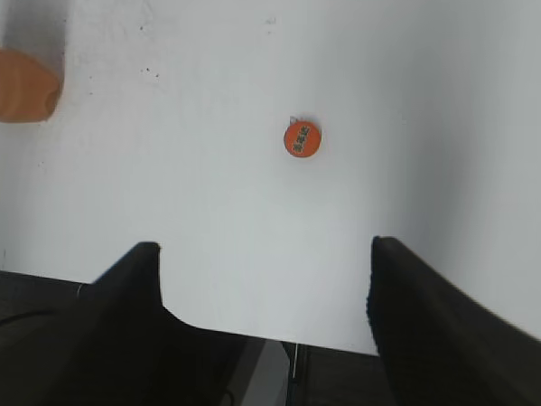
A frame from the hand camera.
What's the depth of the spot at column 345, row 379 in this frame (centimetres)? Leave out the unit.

106.3

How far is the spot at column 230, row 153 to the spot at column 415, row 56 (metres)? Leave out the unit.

0.166

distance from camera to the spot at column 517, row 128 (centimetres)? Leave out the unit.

33.9

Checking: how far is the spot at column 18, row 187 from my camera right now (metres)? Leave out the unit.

0.402

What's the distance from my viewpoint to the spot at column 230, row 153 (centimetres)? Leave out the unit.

37.2

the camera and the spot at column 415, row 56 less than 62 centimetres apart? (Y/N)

Y

